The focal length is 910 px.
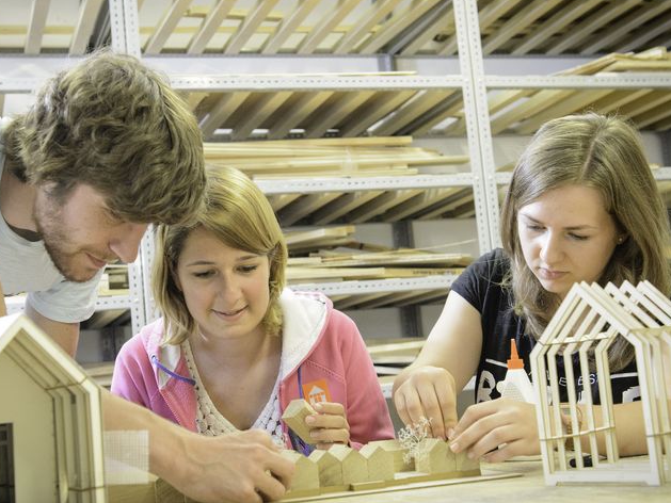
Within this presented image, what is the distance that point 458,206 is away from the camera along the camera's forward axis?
385 centimetres

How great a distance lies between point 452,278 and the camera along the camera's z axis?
127 inches

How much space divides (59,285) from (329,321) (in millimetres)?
566

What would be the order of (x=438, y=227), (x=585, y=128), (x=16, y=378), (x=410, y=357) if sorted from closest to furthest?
(x=16, y=378)
(x=585, y=128)
(x=410, y=357)
(x=438, y=227)

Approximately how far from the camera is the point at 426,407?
5.11 ft

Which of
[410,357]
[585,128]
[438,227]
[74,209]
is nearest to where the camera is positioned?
[74,209]

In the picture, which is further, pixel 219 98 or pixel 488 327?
pixel 219 98

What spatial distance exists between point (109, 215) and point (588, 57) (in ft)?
11.5

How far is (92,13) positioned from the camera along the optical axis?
3122mm

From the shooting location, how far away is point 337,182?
3130 millimetres

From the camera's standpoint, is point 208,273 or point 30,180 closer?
point 30,180

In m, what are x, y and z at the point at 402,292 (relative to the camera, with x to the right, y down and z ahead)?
(0.25, 0.15, 3.37)

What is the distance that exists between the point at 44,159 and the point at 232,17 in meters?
2.40

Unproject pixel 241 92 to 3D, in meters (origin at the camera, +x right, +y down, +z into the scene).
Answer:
(-0.33, -0.56, 3.16)

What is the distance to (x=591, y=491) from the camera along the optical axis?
1.01 metres

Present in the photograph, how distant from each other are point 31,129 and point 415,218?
274cm

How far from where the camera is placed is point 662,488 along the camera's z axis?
3.26 ft

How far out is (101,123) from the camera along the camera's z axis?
4.51 ft

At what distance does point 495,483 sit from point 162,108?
29.9 inches

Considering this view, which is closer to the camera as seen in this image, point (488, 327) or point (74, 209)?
point (74, 209)

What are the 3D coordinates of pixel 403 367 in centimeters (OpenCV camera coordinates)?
(24, 41, 324)

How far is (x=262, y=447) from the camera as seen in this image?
1.17 metres

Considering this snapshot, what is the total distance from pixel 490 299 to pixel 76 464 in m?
1.25
